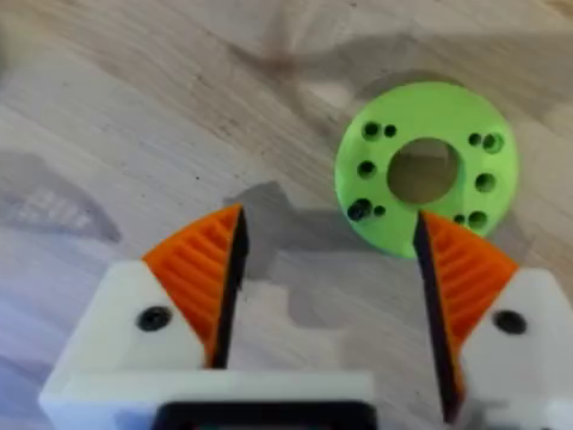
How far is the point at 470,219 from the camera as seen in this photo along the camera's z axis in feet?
0.73

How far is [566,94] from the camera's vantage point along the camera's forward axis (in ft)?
0.70

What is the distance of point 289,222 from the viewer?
24.9 cm

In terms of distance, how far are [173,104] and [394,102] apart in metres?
0.12

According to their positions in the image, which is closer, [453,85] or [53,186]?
[453,85]

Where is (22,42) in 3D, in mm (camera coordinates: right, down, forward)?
(-142, -94, 248)

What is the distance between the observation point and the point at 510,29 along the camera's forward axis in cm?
21.0

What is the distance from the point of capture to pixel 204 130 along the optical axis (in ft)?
0.80

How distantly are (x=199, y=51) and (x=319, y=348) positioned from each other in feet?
0.60

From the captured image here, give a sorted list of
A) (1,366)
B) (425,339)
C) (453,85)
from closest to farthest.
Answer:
(453,85)
(425,339)
(1,366)

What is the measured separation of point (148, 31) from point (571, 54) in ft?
0.72

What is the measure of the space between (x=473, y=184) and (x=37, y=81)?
9.45 inches

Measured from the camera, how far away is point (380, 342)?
259 mm

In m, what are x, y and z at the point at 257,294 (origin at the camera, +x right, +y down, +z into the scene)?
(-0.017, 0.047, 0.262)

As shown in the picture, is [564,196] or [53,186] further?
[53,186]

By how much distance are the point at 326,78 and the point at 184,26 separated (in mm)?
79

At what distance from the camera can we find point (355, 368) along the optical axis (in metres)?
0.27

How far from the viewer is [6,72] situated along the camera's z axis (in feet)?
0.83

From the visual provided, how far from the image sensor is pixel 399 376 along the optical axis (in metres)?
0.26

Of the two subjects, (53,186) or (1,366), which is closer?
(53,186)

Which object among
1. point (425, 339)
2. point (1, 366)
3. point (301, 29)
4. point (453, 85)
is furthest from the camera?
point (1, 366)

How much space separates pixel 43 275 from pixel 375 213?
0.670 ft

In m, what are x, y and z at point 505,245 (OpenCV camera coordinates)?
(0.122, 0.017, 0.235)
